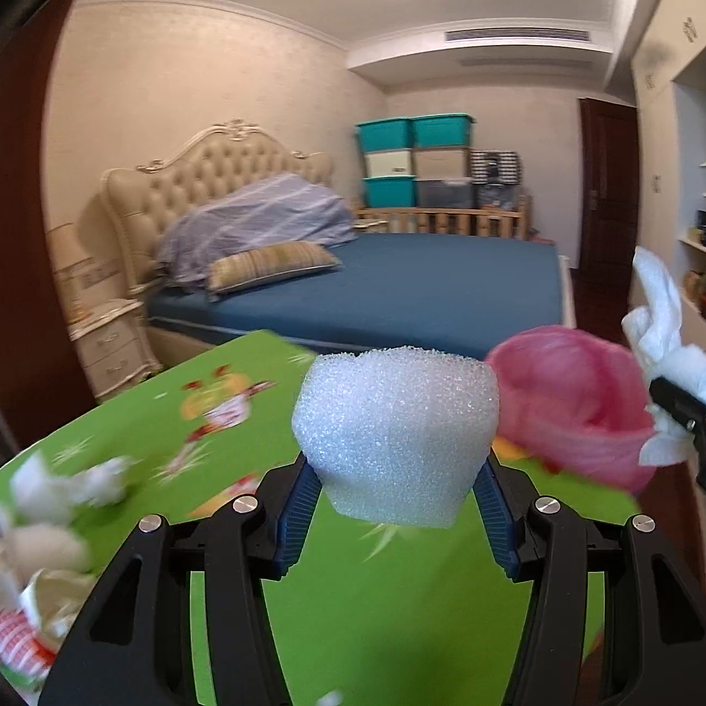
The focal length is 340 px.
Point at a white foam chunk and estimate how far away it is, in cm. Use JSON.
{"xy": [394, 430], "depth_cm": 8.3}
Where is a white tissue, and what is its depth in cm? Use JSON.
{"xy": [650, 327], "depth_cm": 16.2}
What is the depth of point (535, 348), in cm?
44.4
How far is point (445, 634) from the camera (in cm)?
14.7
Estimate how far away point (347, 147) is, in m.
2.99
